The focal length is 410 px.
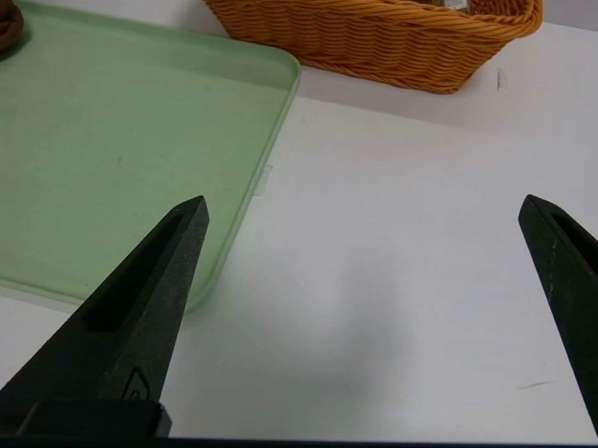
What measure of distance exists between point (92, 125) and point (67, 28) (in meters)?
0.146

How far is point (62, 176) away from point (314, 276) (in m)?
0.197

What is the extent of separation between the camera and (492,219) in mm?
291

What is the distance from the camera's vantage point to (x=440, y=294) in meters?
0.255

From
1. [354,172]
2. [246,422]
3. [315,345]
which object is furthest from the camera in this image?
[354,172]

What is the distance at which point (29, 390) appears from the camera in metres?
0.065

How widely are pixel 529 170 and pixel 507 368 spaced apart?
0.567 ft

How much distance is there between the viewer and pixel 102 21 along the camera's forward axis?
0.409 metres

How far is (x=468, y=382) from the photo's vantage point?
0.223 m

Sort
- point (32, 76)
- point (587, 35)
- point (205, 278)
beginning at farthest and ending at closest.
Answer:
point (587, 35) > point (32, 76) > point (205, 278)

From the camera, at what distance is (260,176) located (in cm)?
31.0

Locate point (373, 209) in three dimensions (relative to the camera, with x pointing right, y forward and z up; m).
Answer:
(0.055, 0.295, 0.010)

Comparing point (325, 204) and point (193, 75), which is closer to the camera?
point (325, 204)

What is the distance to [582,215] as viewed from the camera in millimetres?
296

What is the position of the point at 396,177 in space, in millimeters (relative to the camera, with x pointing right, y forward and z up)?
(76, 313, 36)

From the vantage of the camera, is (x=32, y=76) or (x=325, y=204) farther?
(x=32, y=76)

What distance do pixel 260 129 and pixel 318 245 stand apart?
12.0 cm

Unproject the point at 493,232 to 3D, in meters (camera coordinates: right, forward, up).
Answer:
(0.141, 0.284, -0.006)

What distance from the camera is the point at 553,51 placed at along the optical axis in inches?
16.57

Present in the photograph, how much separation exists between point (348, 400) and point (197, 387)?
0.082 m

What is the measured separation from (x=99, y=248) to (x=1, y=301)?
0.193 ft

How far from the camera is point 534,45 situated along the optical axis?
1.397 ft

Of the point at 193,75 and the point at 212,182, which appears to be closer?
the point at 212,182
